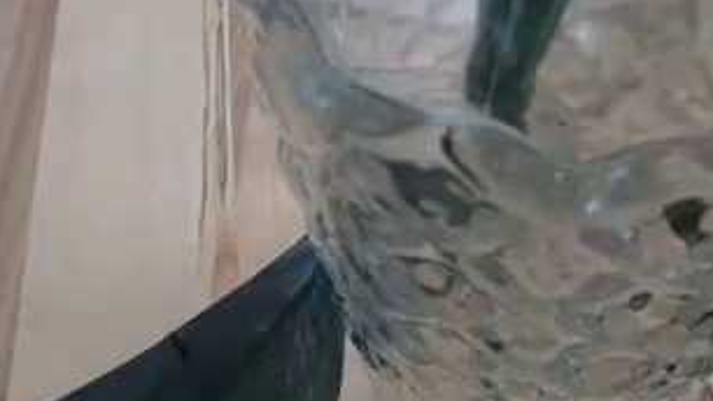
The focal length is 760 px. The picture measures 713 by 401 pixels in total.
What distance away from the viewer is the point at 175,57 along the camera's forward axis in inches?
6.71

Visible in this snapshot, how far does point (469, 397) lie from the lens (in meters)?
0.088

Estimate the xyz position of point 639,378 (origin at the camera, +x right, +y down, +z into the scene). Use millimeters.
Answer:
(29, 18, 77)

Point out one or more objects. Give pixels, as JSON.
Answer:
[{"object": "dimpled glass vase", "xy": [602, 185]}]

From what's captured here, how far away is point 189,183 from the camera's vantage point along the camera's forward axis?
155 mm

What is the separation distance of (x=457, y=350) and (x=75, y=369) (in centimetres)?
8.7

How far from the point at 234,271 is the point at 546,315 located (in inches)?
3.45

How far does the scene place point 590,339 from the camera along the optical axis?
0.070 metres

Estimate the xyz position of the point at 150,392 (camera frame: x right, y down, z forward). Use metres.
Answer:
(-0.017, 0.016, 0.068)

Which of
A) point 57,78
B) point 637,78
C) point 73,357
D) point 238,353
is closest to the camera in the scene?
point 637,78

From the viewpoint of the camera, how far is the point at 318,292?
0.299 feet

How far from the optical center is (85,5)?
18.0 cm

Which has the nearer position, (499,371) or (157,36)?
(499,371)

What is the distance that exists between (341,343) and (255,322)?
0.023 meters

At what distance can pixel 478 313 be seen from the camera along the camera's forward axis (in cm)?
7.1

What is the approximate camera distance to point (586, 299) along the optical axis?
64 millimetres

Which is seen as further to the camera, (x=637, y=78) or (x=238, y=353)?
(x=238, y=353)

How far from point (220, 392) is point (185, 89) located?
0.359 feet
